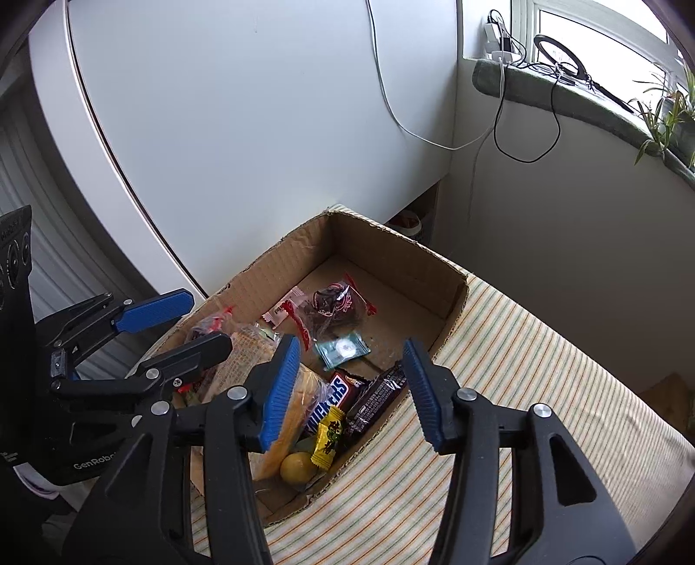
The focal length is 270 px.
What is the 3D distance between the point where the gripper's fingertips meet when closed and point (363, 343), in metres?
0.107

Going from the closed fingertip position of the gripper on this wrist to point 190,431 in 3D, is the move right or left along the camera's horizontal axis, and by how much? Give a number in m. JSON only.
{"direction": "left", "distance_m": 0.048}

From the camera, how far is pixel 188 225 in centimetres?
24.2

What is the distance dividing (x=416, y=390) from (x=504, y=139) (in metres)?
0.573

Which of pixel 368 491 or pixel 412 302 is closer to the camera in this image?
pixel 368 491

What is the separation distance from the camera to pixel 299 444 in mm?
171

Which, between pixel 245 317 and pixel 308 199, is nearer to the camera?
pixel 245 317

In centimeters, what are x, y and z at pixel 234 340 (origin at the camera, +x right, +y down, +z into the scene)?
(-9.2, 5.3, 19.9)

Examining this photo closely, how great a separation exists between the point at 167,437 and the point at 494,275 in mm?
791

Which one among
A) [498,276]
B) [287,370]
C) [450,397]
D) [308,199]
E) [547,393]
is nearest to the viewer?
[450,397]

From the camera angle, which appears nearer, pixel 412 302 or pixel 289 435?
pixel 289 435

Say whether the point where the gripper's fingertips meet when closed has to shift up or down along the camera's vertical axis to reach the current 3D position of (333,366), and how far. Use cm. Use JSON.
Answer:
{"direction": "down", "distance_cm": 4.1}

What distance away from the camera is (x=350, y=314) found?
9.64 inches

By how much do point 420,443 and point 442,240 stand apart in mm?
681

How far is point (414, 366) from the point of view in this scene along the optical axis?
3.80 inches

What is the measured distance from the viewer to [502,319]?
23.8 cm

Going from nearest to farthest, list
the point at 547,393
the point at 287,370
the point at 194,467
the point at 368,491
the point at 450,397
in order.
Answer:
the point at 450,397 < the point at 287,370 < the point at 194,467 < the point at 368,491 < the point at 547,393

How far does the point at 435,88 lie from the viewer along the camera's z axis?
1.332 feet

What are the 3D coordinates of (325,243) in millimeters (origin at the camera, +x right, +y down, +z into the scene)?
(-25, -35, 294)

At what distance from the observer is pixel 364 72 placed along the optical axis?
0.289m

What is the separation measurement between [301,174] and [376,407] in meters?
0.279

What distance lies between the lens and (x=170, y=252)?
24.0 centimetres

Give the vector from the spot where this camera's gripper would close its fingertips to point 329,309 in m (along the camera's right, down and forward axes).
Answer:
(-0.018, -0.007, 0.099)

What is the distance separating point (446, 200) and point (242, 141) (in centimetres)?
57.7

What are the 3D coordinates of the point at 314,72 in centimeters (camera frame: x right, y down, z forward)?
(-3.9, -23.4, 24.3)

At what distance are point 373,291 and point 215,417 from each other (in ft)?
0.732

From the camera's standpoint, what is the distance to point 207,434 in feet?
0.179
